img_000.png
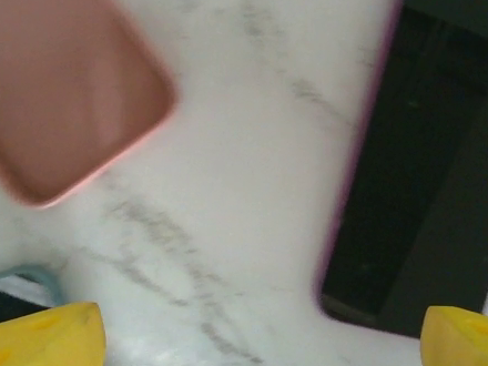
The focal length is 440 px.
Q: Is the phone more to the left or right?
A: right
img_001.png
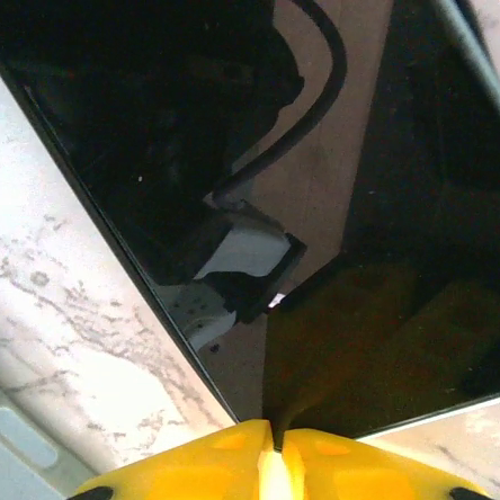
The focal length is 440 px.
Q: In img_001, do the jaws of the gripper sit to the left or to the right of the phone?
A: left
